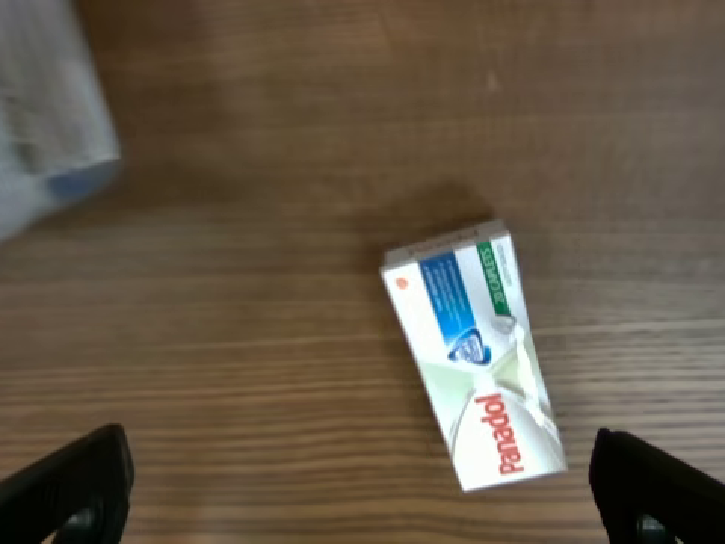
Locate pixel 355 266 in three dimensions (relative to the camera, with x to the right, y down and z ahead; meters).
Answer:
(-0.003, -0.002, 0.218)

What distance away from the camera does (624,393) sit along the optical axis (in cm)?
23.1

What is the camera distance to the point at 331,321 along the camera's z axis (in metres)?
0.229

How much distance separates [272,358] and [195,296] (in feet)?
0.153

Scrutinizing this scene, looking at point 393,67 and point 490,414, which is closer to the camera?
point 393,67

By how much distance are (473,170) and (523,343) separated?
73 millimetres

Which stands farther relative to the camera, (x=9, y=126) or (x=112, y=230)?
(x=112, y=230)

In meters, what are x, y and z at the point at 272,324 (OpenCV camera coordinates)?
(-0.042, 0.025, 0.232)

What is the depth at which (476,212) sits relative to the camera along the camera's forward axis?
8.05 inches

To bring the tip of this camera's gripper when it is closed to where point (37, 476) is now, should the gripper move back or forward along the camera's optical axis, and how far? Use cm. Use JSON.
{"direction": "back", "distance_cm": 2.5}

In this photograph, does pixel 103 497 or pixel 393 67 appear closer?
pixel 103 497

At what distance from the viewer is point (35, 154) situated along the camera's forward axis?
0.153 m

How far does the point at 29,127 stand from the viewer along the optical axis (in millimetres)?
152

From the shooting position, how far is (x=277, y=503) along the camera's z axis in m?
0.274

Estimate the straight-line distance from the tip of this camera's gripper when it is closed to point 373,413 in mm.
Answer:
156

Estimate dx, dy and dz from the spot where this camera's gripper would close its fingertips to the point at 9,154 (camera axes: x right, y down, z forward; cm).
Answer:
(-10.3, -6.8, 4.6)

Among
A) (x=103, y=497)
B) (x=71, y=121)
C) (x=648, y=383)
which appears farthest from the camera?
(x=648, y=383)

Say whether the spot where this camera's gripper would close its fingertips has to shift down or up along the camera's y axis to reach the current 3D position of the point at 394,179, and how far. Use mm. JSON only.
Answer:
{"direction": "up", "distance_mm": 73}

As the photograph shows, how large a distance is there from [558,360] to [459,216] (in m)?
0.085

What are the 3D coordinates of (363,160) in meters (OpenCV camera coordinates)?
(0.000, -0.045, 0.200)

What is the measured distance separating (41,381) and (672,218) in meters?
0.311

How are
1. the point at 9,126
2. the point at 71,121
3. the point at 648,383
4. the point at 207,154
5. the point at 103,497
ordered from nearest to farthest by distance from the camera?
1. the point at 103,497
2. the point at 9,126
3. the point at 71,121
4. the point at 207,154
5. the point at 648,383

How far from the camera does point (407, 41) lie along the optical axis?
0.600 feet

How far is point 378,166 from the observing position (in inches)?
7.91

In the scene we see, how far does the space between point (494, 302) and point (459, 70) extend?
9.0 cm

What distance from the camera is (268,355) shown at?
0.238 metres

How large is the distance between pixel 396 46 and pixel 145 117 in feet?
0.346
